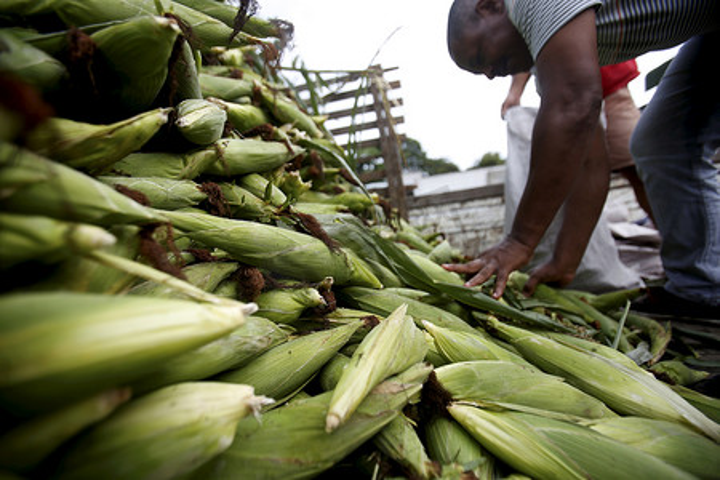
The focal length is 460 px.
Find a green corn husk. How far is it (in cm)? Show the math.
Position in the image: (276, 248)
Edges: (165, 213), (380, 284)
Size in the image = √((380 - 165)² + (284 - 213)²) = 226 px
True size ≈ 26.0 cm
Distance from the camera = focal length × true size / size in the image = 460 × 26.0 / 226 = 52.9 cm
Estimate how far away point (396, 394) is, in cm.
45.2
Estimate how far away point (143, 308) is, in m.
0.372
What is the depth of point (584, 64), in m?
0.726
